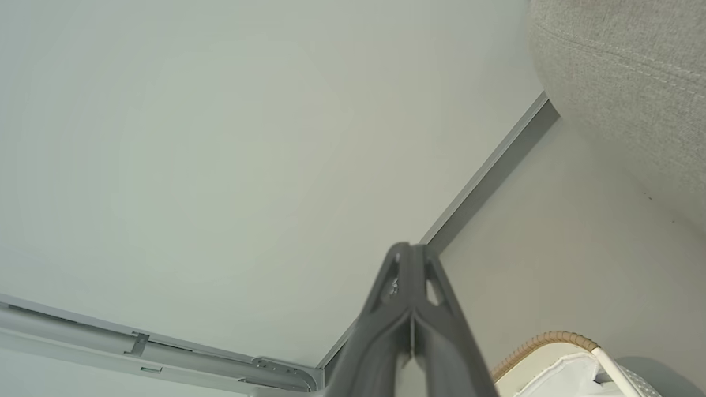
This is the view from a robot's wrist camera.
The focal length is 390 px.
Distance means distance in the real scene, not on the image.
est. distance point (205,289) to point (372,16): 25 inches
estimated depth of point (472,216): 34 inches
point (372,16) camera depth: 24 inches
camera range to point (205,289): 34 inches
